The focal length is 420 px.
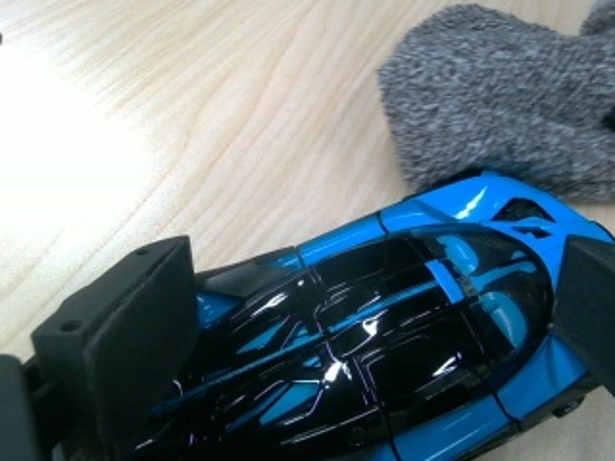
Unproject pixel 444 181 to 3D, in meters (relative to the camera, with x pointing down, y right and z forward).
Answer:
(-0.015, 0.043, 0.127)

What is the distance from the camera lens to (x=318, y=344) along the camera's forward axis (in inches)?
3.42

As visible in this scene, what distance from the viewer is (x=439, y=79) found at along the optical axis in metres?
0.14

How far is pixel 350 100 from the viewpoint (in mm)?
184

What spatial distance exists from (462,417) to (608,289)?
0.125 ft

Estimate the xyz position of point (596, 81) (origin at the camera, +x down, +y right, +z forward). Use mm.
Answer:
(-47, 91, 124)

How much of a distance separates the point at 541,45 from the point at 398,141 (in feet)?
0.19

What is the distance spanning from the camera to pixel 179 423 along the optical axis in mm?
76

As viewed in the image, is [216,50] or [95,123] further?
[216,50]

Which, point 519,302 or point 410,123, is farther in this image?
point 410,123

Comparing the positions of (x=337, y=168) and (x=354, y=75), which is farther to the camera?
(x=354, y=75)

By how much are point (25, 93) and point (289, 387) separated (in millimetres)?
195

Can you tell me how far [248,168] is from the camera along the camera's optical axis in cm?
16.4

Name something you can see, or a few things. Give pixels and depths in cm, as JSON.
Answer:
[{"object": "glossy blue-and-black car", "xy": [379, 325], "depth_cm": 8.7}]

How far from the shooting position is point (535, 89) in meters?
0.13

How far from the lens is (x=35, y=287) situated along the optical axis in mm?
139

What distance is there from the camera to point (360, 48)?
0.681ft

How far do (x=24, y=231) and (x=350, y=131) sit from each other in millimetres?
126
